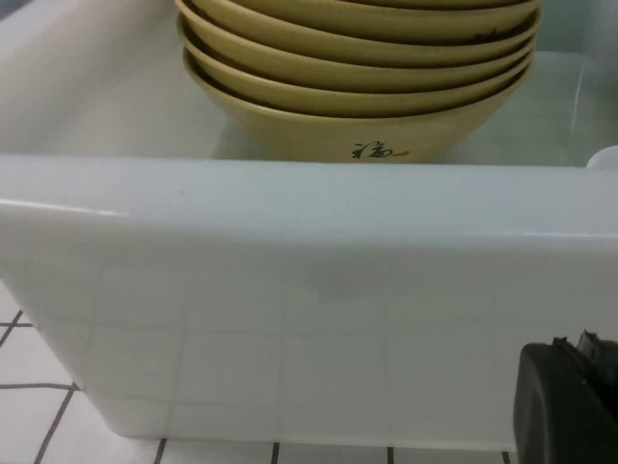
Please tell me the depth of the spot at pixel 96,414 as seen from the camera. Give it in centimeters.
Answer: 25.9cm
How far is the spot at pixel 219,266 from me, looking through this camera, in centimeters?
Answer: 13.1cm
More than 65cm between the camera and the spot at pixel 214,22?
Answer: No
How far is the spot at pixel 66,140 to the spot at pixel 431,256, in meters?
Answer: 0.183m
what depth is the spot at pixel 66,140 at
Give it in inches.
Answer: 9.7in
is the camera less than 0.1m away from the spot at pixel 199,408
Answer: No
